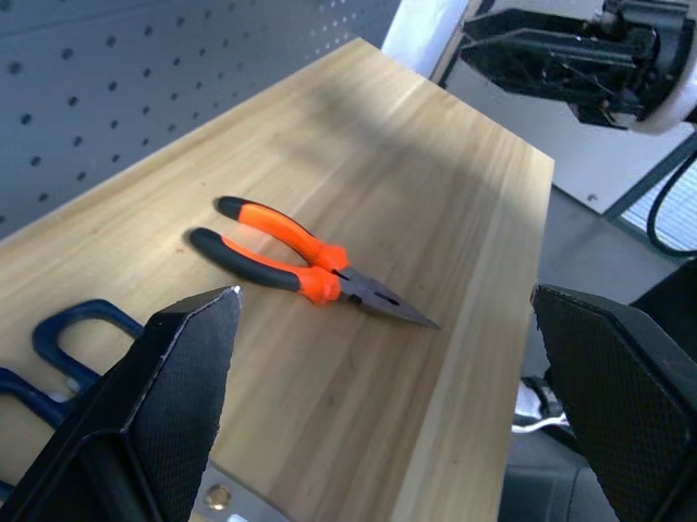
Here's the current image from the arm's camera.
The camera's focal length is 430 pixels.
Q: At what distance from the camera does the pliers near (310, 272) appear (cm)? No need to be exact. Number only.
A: 26
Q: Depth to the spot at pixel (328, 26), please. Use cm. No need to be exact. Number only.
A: 44
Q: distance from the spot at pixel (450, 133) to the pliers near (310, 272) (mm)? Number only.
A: 294
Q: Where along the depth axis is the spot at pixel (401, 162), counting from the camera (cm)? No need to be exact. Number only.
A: 40
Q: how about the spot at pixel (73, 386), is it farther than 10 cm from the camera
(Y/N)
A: Y
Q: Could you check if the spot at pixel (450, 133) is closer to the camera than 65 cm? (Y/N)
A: Y
